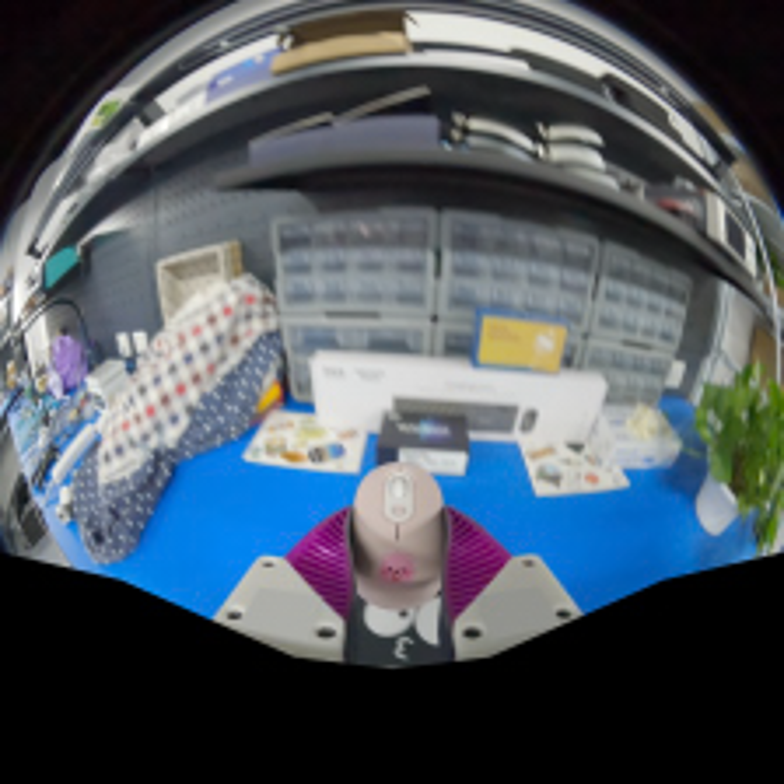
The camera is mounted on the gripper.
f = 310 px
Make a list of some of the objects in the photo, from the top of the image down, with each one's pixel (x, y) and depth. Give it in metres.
clear plastic container: [484, 257]; 0.452 m
clear plastic container: [383, 260]; 0.480 m
woven basket: [180, 278]; 0.671 m
checkered fabric: [215, 334]; 0.495 m
clear plastic container: [306, 334]; 0.563 m
clear plastic container: [449, 337]; 0.532 m
yellow box: [502, 341]; 0.453 m
clear plastic container: [635, 376]; 0.516 m
white keyboard box: [351, 390]; 0.533 m
sticker sheet: [288, 439]; 0.548 m
small black box: [439, 446]; 0.464 m
sticker sheet: [554, 470]; 0.474 m

